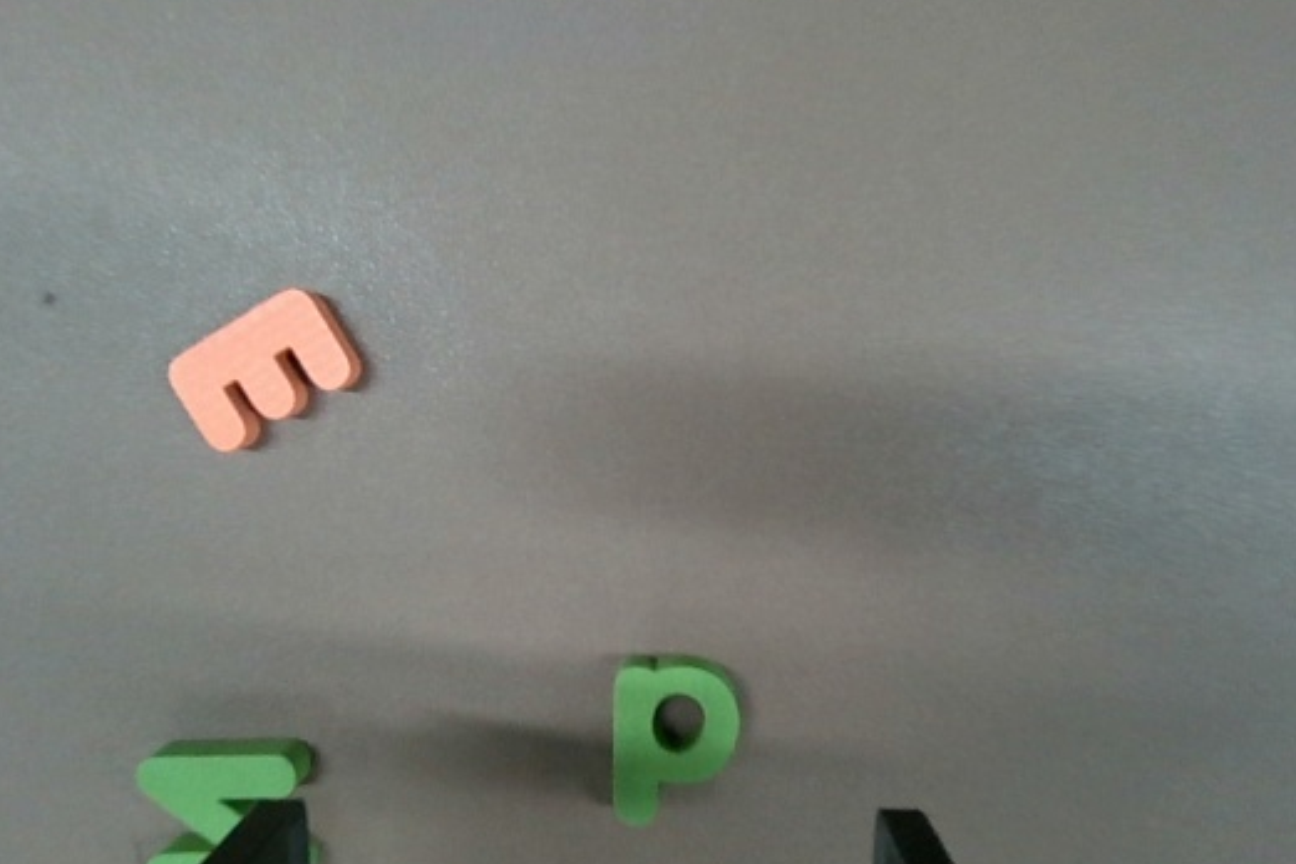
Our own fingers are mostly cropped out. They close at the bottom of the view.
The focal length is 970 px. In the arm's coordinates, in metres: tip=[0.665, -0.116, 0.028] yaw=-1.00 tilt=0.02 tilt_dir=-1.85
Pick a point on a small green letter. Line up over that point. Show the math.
Small green letter: pixel (649, 758)
Spot straight below the gripper: (601, 774)
Gap right in the picture ≈ 0.010 m
Gap up in the picture ≈ 0.007 m
Picture right, in the arm's axes = (cos(yaw), sin(yaw)) = (cos(-1.00), sin(-1.00)) = (0.540, -0.841)
Picture up, in the arm's axes = (-sin(yaw), cos(yaw)) = (0.841, 0.540)
Move = gap right × picture right + gap up × picture up = 0.010 × (0.540, -0.841) + 0.007 × (0.841, 0.540) = (0.011, -0.005) m
Goal = tip + move = (0.665, -0.116) + (0.011, -0.005) = (0.676, -0.121) m
Length of the move = √(0.011² + (-0.005)²) = 0.012 m
Lined up before the move (within 0.02 m)? 0.012 < 0.02, so yes
